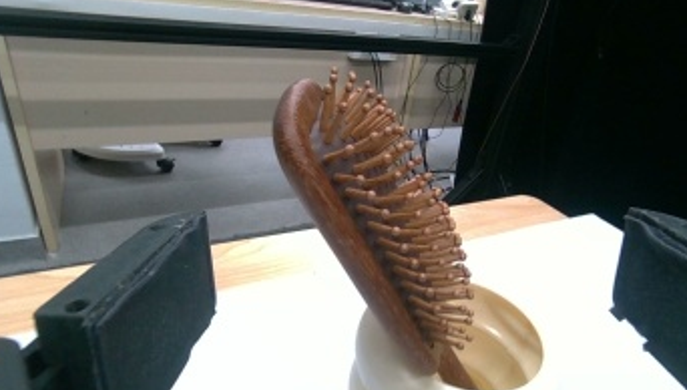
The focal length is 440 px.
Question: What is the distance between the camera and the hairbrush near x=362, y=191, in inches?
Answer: 5.6in

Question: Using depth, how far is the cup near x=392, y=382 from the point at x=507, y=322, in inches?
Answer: 3.2in

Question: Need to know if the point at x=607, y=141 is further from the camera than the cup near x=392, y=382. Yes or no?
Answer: Yes

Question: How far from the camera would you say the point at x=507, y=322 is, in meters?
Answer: 0.232m

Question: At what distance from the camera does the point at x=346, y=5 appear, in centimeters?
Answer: 146.4cm

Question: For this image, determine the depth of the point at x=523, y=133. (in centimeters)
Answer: 139.9cm

